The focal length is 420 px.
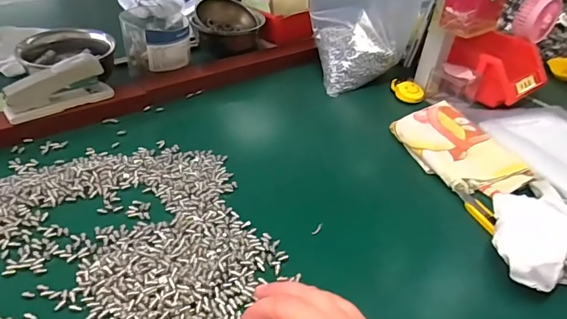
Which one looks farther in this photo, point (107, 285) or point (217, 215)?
point (217, 215)

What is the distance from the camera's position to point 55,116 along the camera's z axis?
53.0 cm

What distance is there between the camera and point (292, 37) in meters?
0.73

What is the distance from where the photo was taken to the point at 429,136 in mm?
546

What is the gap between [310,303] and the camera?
0.916 ft

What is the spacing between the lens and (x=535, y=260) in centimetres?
36.7

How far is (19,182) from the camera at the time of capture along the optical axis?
45.0 cm

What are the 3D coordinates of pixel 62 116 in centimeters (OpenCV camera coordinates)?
(-28.0, -5.5, 53.2)

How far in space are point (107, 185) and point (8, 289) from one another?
138mm

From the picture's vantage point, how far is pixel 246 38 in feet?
2.33

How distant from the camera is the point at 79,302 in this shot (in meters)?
0.34

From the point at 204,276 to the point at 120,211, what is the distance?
127 mm

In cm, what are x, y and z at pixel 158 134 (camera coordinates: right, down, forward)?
(-16.9, -3.4, 56.6)

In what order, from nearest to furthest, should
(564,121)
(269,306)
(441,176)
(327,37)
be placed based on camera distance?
(269,306)
(441,176)
(564,121)
(327,37)

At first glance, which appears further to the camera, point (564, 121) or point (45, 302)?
point (564, 121)

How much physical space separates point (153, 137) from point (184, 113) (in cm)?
7.6

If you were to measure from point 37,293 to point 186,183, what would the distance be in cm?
17.3

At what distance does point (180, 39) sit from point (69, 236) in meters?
0.35

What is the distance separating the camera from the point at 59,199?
437mm

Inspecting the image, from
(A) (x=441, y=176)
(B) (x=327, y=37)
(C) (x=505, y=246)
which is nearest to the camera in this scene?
(C) (x=505, y=246)

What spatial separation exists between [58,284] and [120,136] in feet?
0.73

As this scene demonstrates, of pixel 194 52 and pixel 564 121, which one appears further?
pixel 194 52

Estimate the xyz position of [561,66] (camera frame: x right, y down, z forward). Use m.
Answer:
(0.542, -0.182, 0.815)
